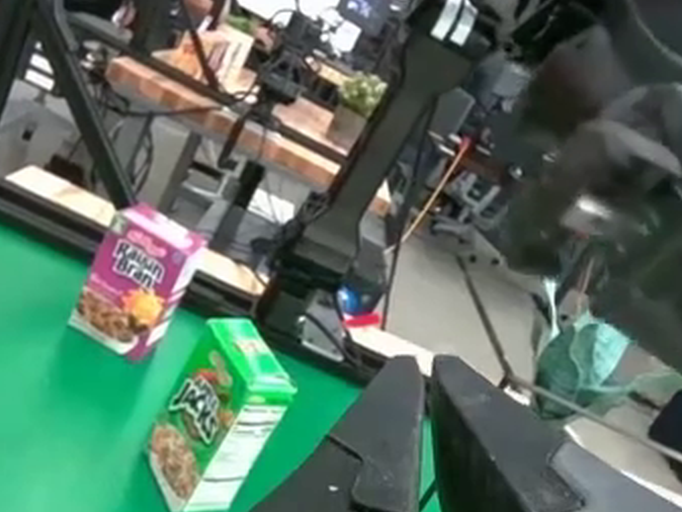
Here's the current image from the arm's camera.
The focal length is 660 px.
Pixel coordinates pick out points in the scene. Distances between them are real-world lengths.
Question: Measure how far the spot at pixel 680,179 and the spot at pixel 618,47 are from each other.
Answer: The distance is about 99 mm.

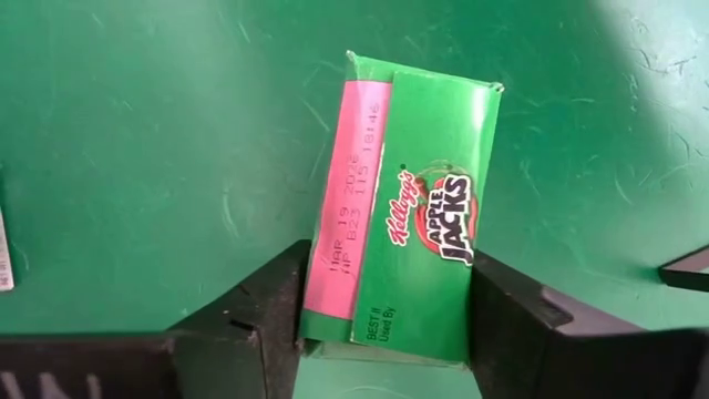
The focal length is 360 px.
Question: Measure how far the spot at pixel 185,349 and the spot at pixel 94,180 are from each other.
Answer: The distance is about 203 mm.

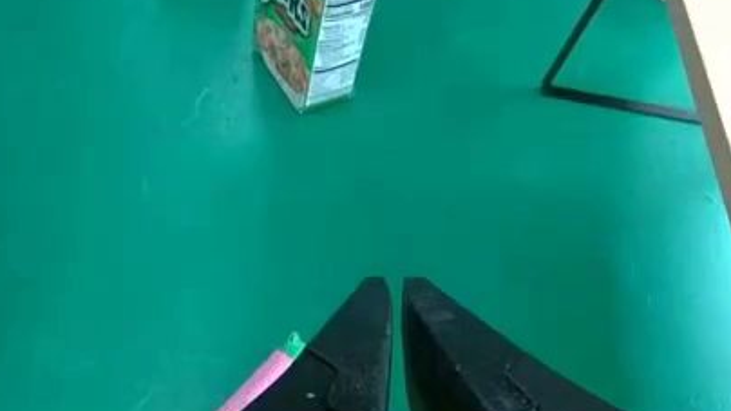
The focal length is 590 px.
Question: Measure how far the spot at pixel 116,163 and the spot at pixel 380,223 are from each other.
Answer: The distance is about 166 mm.

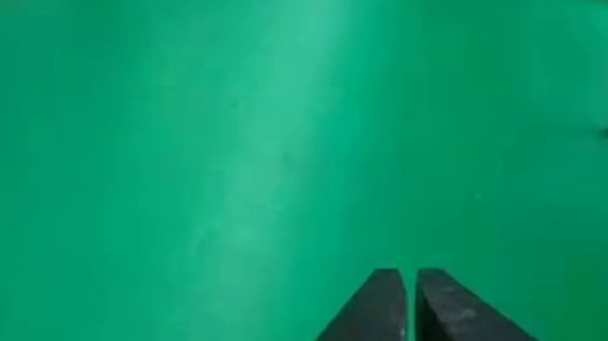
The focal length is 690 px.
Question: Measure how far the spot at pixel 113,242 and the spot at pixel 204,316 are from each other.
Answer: The distance is about 69 mm.

